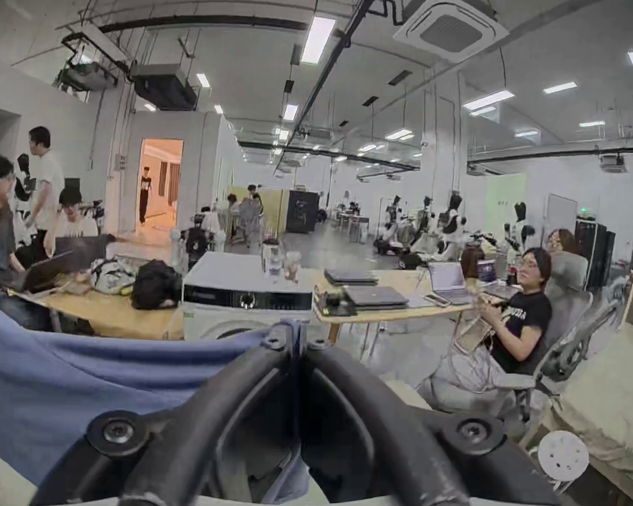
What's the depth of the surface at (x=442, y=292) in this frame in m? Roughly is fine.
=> 1.5m.
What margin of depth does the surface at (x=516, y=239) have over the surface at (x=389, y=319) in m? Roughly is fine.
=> 1.6m.
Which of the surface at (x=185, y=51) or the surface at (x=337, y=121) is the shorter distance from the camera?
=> The surface at (x=185, y=51).
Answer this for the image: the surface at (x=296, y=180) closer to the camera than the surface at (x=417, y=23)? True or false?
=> False.
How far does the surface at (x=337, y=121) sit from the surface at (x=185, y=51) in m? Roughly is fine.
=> 5.5m.
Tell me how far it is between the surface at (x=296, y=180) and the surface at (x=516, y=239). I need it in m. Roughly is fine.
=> 6.2m.
